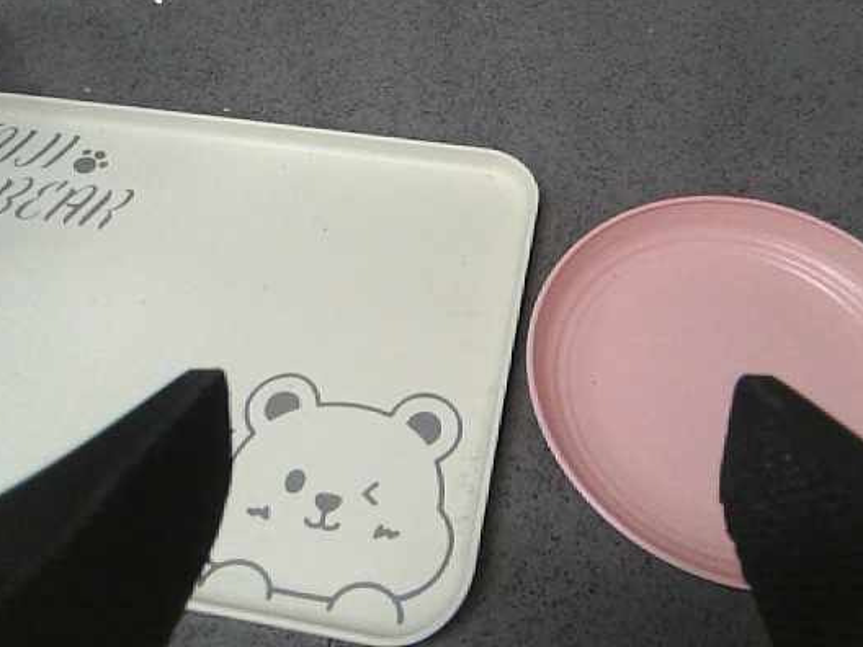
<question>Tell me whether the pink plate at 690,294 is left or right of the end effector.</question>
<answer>Right, I think.</answer>
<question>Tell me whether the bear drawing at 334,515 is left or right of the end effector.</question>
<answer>Left, I think.</answer>
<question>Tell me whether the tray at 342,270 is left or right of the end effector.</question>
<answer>Left, I think.</answer>
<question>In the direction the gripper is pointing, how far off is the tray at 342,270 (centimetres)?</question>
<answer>It's 30.1 cm.</answer>
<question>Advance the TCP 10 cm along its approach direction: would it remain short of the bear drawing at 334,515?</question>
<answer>yes</answer>
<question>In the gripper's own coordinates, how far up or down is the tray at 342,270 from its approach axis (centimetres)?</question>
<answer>The up/down move of the end effector in its own frame that lines it up with the tray at 342,270 is 10.8 cm down.</answer>
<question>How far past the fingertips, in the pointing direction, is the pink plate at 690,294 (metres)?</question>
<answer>Roughly 0.280 m ahead of the tips.</answer>
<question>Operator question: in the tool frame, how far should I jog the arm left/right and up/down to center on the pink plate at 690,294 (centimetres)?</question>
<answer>You'd move 11.0 cm to the right and 11.4 cm down.</answer>
